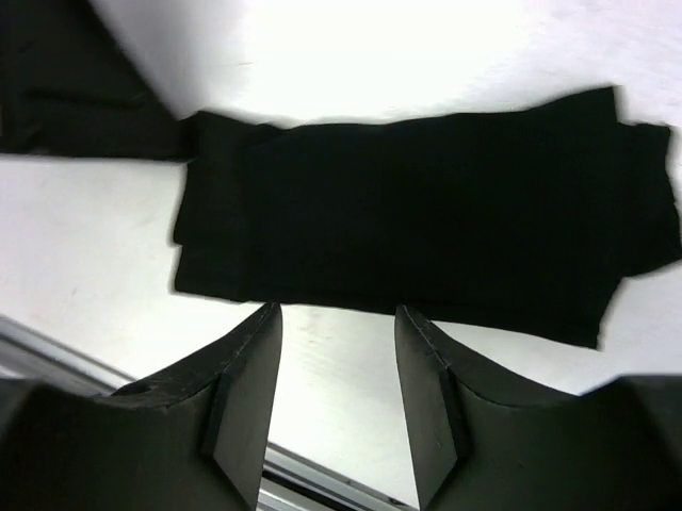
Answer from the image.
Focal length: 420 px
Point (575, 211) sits 0.189 m from the camera.
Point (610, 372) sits 0.223 m from the camera.
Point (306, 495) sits 0.284 m from the camera.
